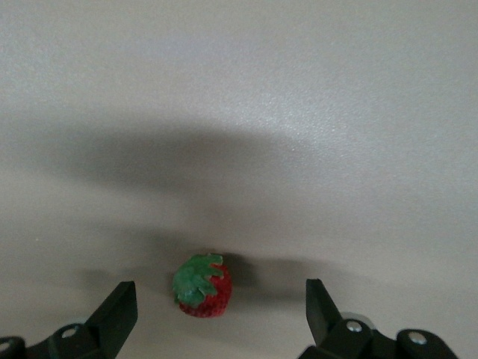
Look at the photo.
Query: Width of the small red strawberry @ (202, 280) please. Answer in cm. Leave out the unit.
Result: 3.0
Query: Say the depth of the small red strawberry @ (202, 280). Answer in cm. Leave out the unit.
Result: 14.1
